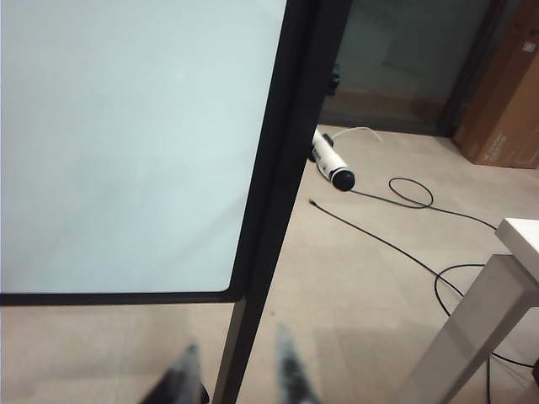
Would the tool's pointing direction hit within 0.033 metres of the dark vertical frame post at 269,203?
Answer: no
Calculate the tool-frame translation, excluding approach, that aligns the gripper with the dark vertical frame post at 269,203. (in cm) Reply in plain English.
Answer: The in-plane displacement from the gripper axis to the dark vertical frame post at 269,203 amounts to 0.1 centimetres to the right and 7.9 centimetres down.
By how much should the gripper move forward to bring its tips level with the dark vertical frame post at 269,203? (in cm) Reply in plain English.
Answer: The dark vertical frame post at 269,203 lies ahead of the gripper tips, along the gripper axis, by 19.6 centimetres.
